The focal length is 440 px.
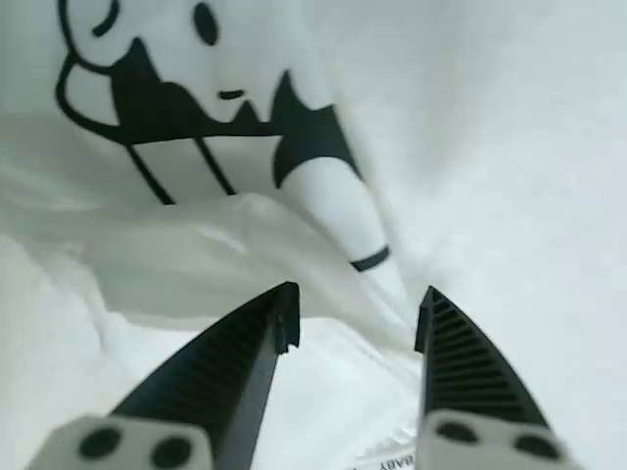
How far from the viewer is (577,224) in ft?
0.48

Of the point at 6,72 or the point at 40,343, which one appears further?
the point at 40,343

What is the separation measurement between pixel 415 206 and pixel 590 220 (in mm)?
58

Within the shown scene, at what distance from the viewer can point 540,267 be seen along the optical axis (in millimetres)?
154

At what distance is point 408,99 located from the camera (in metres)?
0.13

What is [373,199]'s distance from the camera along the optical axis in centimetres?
14.5

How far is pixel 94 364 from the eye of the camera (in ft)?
0.58

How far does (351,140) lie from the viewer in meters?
0.14

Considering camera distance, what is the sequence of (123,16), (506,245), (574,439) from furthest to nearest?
(574,439), (506,245), (123,16)

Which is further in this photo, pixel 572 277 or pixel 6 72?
pixel 572 277

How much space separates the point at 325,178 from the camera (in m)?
0.14

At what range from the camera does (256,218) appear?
0.15 meters

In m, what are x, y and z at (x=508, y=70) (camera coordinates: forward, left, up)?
(0.126, -0.053, 0.047)

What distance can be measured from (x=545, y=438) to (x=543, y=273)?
92mm

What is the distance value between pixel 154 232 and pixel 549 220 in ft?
0.43

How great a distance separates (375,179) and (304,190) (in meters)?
0.02

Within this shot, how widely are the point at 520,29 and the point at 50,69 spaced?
13.5 cm

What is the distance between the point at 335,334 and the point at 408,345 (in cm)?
2.6

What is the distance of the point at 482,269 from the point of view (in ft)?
0.51

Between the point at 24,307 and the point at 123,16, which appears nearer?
the point at 123,16

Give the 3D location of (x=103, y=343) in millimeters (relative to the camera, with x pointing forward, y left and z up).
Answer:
(172, 85, -42)

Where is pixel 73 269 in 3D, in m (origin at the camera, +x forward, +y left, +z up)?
(0.157, 0.088, -0.012)

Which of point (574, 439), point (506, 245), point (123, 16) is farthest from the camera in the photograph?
point (574, 439)
